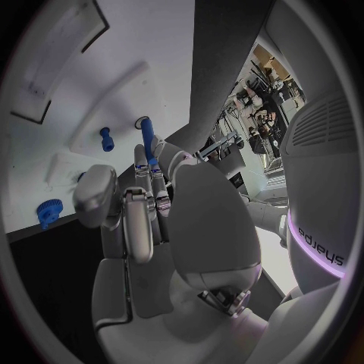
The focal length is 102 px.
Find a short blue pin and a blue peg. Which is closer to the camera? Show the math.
Short blue pin: at (106, 138), depth ~ 9.1 cm
Blue peg: at (148, 140), depth ~ 13.0 cm
Compare the depths: 9.1 < 13.0
Closer to the camera: short blue pin
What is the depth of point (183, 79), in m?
0.11
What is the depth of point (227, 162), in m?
1.38
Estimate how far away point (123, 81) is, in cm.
6.7
